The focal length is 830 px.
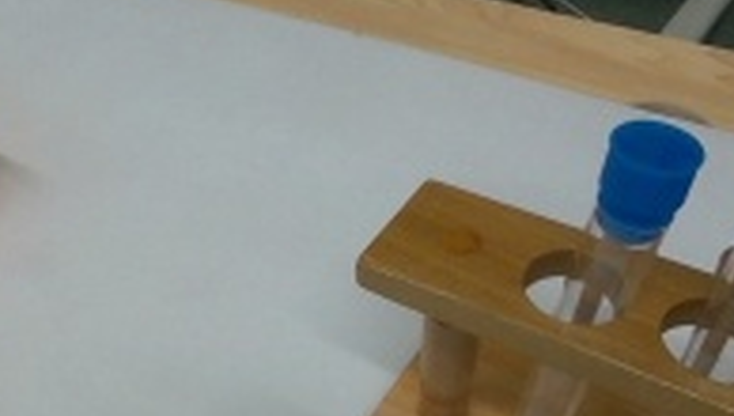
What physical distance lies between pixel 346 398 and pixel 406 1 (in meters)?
0.301

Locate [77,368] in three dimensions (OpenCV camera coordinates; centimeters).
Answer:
(-10.1, 5.6, 27.4)

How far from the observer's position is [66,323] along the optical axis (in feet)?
0.953

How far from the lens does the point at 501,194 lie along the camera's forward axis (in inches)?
13.20

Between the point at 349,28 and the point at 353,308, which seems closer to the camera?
the point at 353,308

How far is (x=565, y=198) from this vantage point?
1.091 ft

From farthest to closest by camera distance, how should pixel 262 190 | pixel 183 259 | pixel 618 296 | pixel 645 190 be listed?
pixel 262 190 > pixel 183 259 > pixel 618 296 > pixel 645 190

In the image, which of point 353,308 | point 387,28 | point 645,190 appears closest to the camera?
point 645,190

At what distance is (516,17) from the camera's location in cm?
48.1

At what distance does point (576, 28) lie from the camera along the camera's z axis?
0.468 m

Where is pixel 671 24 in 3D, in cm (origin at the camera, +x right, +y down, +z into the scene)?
(54.9, -33.3, 158.7)

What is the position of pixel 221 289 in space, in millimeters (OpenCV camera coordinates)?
(-54, 30, 301)

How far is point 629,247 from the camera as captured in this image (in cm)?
16.3

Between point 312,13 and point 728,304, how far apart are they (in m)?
0.370

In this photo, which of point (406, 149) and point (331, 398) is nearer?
point (331, 398)

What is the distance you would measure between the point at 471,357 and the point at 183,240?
148 millimetres

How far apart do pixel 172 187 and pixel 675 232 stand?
0.199 meters

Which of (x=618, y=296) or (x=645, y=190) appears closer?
(x=645, y=190)

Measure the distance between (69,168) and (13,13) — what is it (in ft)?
0.559

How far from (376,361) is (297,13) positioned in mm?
282

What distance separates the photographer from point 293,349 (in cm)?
27.8

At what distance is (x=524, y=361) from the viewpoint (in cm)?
25.4

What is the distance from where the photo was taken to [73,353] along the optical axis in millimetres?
279
